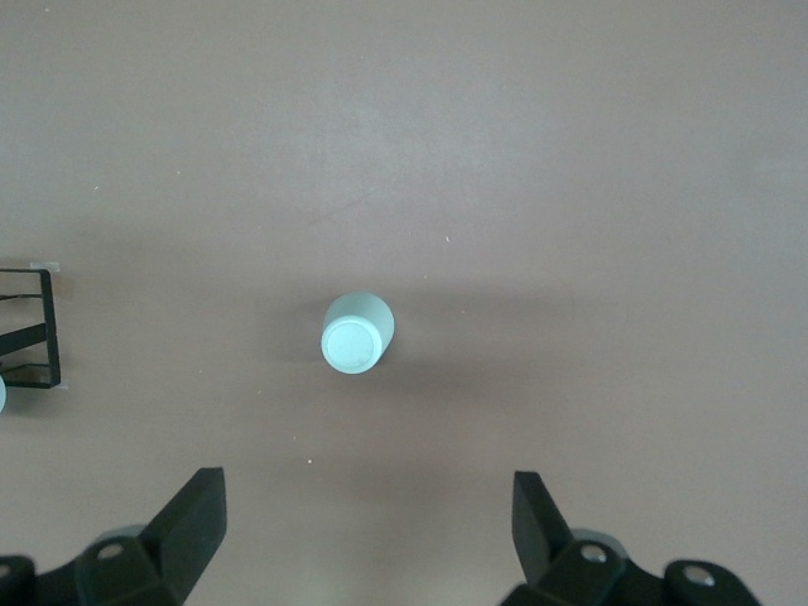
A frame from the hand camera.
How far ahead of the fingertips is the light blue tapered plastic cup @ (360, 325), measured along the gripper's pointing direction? around 286 mm
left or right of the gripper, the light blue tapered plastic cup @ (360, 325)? left
